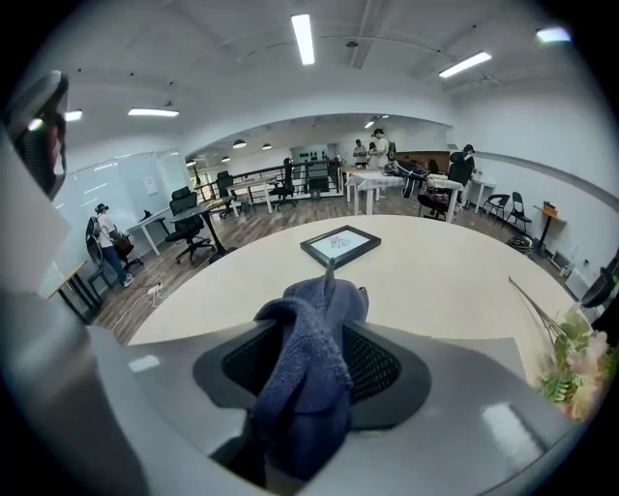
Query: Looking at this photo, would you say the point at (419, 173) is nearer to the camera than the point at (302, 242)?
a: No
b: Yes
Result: a
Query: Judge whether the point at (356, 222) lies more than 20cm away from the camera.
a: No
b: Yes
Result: b
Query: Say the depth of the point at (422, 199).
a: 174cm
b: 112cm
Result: a
